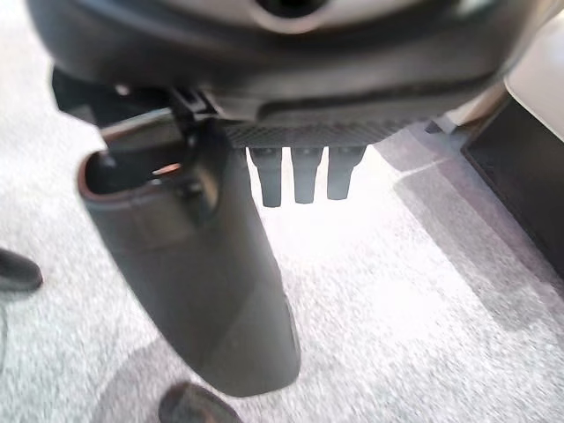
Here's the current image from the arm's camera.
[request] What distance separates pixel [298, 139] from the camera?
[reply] Approximately 7.0 cm
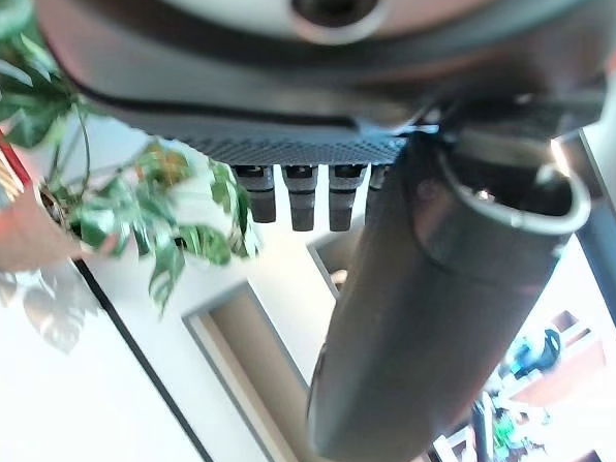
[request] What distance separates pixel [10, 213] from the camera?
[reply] Approximately 84.2 cm
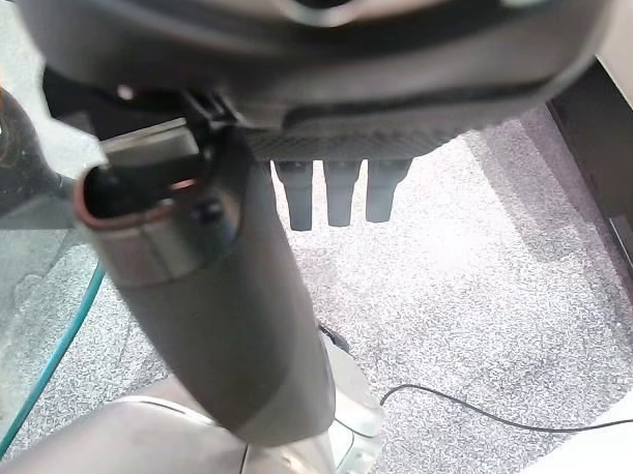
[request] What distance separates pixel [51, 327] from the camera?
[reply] Approximately 57.3 cm
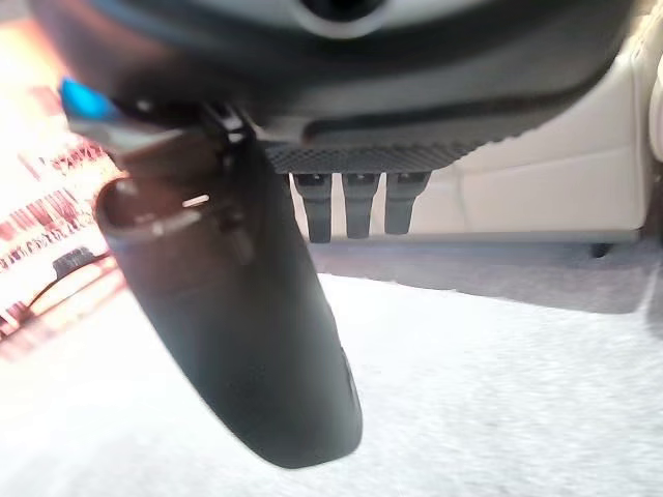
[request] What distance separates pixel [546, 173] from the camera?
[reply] Approximately 50.8 cm
